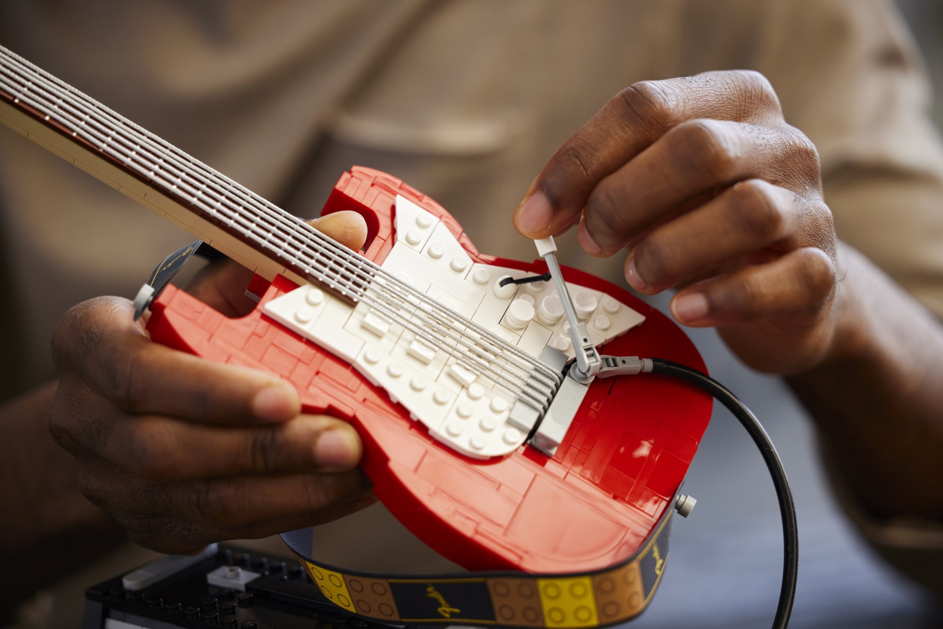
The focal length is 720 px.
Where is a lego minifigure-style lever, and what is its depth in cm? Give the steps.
Pixel: (570, 311)
Edges: (543, 238), (590, 381)
Span in the image = √((590 − 543)² + (381 − 238)²) = 151 px
Actual span ≈ 4.5 cm
Depth = focal length × actual span ÷ span in the image = 720 × 4.5 ÷ 151 = 21.5 cm
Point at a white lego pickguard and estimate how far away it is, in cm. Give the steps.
Pixel: (431, 369)
Edges: (264, 309), (637, 323)
Span in the image = √((637 − 264)² + (323 − 309)²) = 373 px
Actual span ≈ 10.9 cm
Depth = focal length × actual span ÷ span in the image = 720 × 10.9 ÷ 373 = 21.0 cm
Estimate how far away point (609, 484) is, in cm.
20.3
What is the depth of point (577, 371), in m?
0.22
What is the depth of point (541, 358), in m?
0.22
